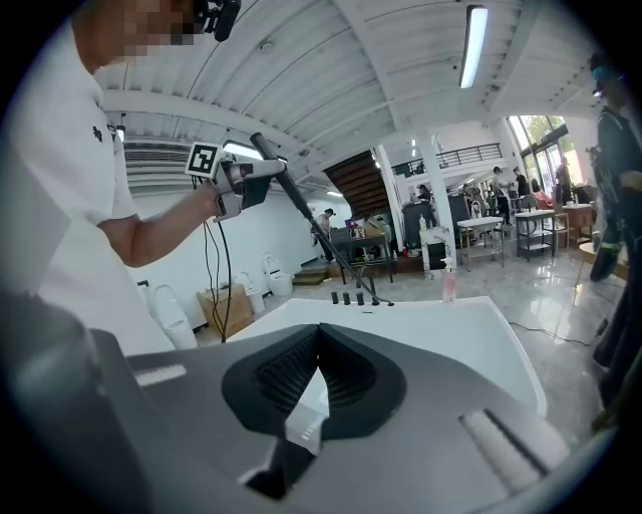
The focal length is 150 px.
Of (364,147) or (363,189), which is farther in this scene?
(363,189)

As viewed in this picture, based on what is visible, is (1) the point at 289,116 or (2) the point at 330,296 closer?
(1) the point at 289,116

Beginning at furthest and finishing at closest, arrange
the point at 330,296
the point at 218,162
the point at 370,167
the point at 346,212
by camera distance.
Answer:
the point at 346,212 → the point at 370,167 → the point at 330,296 → the point at 218,162

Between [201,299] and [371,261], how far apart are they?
3.134 metres

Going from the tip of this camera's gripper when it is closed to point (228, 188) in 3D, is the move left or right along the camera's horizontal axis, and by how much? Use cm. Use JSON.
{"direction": "left", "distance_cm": 16.7}

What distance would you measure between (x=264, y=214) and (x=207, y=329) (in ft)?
9.187

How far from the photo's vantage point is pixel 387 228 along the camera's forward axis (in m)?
3.312

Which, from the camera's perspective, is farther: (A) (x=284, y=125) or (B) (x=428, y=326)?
(A) (x=284, y=125)

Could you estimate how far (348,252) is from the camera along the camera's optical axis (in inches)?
130.89

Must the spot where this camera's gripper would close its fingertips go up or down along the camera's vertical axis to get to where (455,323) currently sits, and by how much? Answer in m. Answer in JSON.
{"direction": "down", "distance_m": 0.342}

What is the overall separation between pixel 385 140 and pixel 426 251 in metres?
2.246

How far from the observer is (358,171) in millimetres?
3587

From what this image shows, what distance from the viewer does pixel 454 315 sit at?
2.065 ft

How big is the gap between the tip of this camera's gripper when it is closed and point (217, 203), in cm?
29.7

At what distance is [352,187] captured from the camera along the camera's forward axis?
404.6 cm

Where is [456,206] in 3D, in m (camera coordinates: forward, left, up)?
(2.202, -2.515, 0.834)

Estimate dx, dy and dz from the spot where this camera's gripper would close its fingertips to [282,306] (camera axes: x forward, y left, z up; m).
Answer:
(1.162, 0.339, -0.437)

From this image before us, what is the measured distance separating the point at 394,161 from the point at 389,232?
6135mm

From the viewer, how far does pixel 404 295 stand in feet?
6.456

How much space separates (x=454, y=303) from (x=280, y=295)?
3117mm

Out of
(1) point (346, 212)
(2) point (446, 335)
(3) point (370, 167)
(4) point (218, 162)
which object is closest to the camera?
(4) point (218, 162)

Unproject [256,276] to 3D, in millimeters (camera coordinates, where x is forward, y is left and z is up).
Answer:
(3180, 1446, -564)

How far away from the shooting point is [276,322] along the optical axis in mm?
1130

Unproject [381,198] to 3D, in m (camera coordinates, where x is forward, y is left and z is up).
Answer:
(4.245, -1.805, 1.589)

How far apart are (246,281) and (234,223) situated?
4.178 ft

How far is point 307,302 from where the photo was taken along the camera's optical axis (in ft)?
4.019

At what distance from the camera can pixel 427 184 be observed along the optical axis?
6.448 metres
